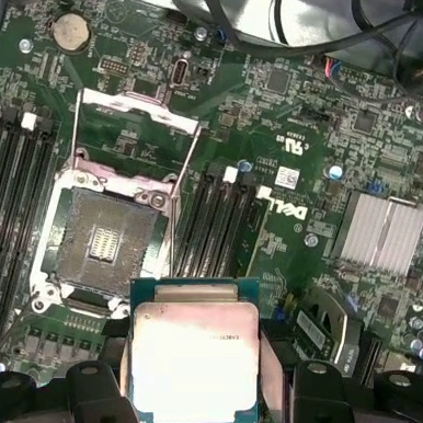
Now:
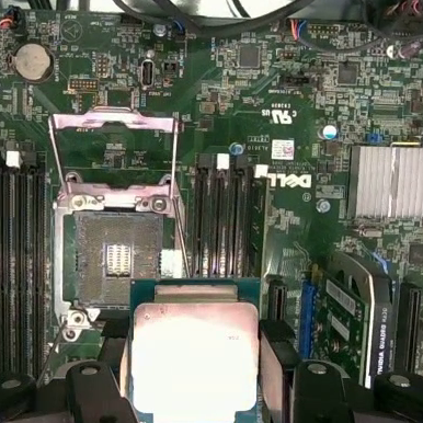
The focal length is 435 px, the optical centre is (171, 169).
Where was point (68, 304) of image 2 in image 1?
[45, 275]
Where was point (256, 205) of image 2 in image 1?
[251, 224]
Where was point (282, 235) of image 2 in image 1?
[266, 258]
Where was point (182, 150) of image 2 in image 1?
[194, 154]
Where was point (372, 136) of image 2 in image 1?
[373, 186]
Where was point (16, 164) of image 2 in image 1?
[30, 127]
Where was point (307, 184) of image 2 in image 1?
[301, 216]
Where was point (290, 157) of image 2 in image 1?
[293, 186]
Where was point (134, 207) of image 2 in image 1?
[133, 197]
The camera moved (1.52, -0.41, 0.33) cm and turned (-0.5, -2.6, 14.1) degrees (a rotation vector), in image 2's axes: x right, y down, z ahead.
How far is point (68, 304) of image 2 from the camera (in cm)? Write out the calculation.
Same point in image 1: (45, 275)
Lens distortion: small
With the camera's turn undone = (45, 275) rotated by (0.5, 2.6, -14.1) degrees = (95, 295)
Parallax in x = 95 − 68 = 27 px
Pixels from centre = 95 − 171 = -76 px
Depth = (focal length × move right − pixels from centre × move ahead) / parallax = (435 × 1.52 − (-76) × 0.33) / 27 = (661.2 − (-25.08)) / 27 = 686.28 / 27 = 25.4 cm
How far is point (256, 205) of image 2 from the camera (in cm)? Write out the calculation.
Same point in image 1: (251, 224)
Lens distortion: small
With the camera's turn undone = (251, 224) rotated by (0.5, 2.6, -14.1) degrees = (282, 197)
Parallax in x = 282 − 256 = 26 px
Pixels from centre = 282 − 171 = 111 px
Depth = (focal length × move right − pixels from centre × move ahead) / parallax = (435 × 1.52 − 111 × 0.33) / 26 = (661.2 − 36.63) / 26 = 624.57 / 26 = 24.0 cm
